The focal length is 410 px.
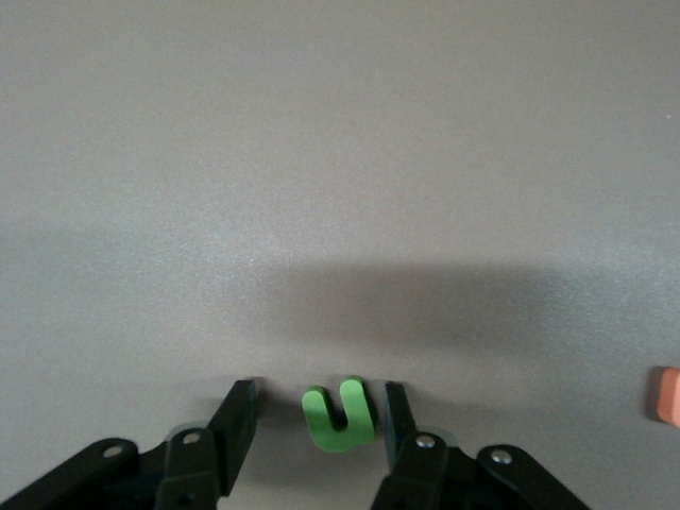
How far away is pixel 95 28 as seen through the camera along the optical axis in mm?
171

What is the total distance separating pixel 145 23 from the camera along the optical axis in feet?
0.56

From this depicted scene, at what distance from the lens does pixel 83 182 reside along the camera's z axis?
6.61 inches

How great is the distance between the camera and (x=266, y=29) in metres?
0.17

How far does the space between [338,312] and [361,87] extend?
9.0 cm

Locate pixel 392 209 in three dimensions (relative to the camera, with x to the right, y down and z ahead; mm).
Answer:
(19, -19, 161)

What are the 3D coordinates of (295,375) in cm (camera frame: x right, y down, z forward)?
(-1.8, 4.5, 15.9)

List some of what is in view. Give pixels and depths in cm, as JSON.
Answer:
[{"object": "green letter", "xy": [338, 438], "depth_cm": 15.0}]

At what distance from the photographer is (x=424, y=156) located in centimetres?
16.1

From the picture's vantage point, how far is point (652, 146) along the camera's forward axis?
0.16 metres

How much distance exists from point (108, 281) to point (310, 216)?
0.282 ft

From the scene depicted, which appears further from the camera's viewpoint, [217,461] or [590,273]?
[590,273]

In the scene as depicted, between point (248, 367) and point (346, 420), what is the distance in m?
0.04

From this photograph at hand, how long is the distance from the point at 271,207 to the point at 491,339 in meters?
0.10

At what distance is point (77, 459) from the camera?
103 mm

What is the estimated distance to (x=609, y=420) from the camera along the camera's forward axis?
0.15 m

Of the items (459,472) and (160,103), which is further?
(160,103)
